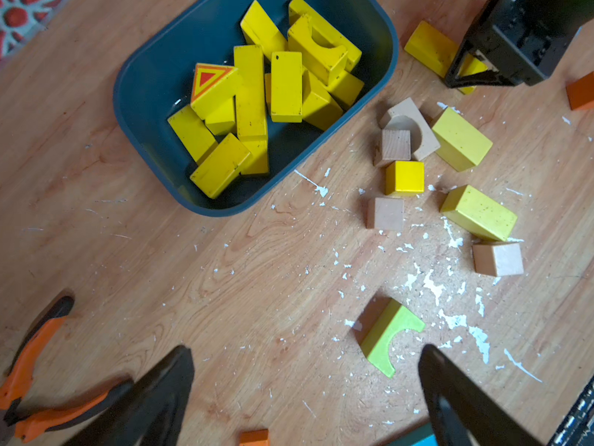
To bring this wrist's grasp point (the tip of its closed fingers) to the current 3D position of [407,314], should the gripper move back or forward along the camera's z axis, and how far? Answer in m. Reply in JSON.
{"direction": "forward", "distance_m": 0.144}

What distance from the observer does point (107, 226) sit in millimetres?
276

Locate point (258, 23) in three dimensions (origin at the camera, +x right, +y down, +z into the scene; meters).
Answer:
(-0.039, -0.193, 0.254)

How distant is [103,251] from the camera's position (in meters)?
0.275

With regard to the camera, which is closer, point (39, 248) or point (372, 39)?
point (372, 39)

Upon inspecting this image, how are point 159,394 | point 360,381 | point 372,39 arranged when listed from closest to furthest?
point 159,394 → point 372,39 → point 360,381

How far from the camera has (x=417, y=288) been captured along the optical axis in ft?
0.888

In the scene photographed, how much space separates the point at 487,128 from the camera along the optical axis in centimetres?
28.1

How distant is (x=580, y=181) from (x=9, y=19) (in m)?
0.677

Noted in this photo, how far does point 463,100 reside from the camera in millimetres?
282

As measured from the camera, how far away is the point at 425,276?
271 millimetres

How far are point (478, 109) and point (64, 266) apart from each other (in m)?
0.488

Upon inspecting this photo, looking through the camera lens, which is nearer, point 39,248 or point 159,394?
point 159,394

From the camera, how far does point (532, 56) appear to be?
0.185m

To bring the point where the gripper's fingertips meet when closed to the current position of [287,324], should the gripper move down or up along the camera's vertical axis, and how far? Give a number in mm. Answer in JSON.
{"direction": "down", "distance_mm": 53}

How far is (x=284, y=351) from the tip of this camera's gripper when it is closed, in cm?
18.9

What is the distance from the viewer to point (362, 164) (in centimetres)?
27.9

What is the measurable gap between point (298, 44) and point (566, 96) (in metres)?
0.321

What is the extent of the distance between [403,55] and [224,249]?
0.293 m

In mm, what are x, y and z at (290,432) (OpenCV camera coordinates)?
(-6, 202, 263)

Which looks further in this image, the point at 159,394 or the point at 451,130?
the point at 451,130

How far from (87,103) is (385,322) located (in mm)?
393

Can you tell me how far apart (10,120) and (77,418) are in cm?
30.3

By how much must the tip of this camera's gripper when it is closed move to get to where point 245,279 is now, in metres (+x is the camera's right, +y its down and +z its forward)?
(-0.058, 0.008, 0.176)

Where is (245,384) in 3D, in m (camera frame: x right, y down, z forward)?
(-0.053, 0.157, 0.266)

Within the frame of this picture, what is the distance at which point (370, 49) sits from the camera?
25.2 centimetres

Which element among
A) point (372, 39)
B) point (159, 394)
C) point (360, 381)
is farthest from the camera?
point (360, 381)
